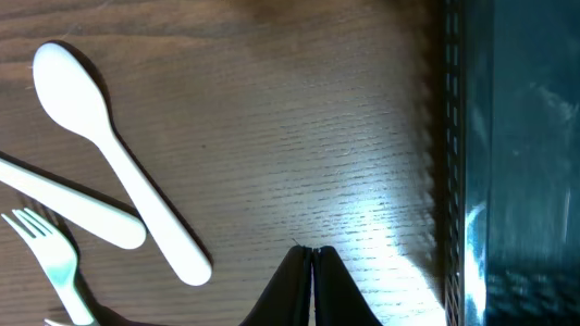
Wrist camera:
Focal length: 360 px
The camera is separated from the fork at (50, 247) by 8.6 in.
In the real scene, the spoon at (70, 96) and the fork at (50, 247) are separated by 4.0 in, point to point.
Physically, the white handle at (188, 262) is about 4.1 in in length.
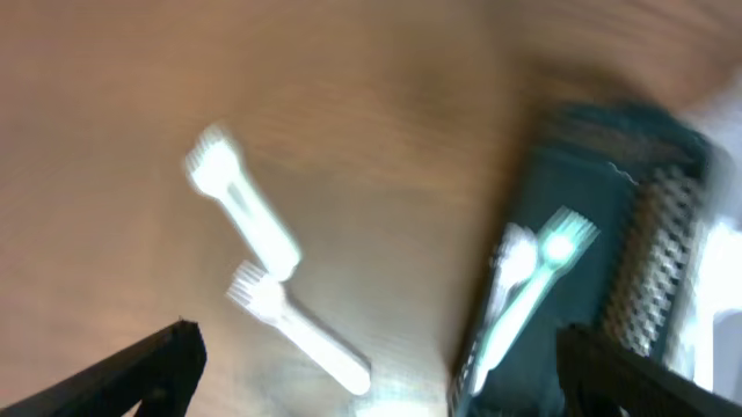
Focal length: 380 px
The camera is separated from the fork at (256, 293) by 14.3 in.
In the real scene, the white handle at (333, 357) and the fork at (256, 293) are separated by 3.7 in, point to point.
